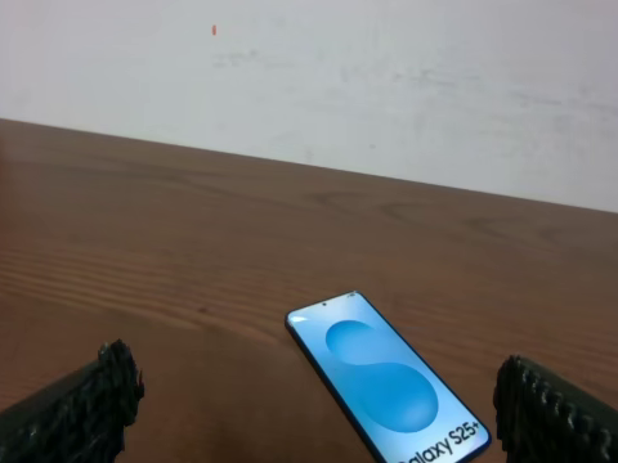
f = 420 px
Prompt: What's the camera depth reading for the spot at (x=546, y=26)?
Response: Roughly 495 millimeters from the viewpoint.

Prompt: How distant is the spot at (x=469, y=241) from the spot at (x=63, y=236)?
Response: Looks like 431 millimeters.

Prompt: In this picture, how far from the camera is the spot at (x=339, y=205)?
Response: Roughly 523 millimeters.

